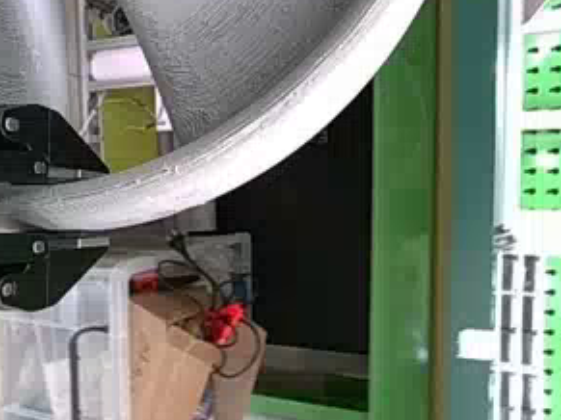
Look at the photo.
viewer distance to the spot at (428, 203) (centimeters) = 39.9
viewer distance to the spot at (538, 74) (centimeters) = 102.3
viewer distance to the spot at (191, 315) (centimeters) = 74.6
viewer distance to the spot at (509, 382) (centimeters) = 91.3
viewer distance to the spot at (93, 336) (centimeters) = 71.4
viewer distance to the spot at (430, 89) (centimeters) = 39.4
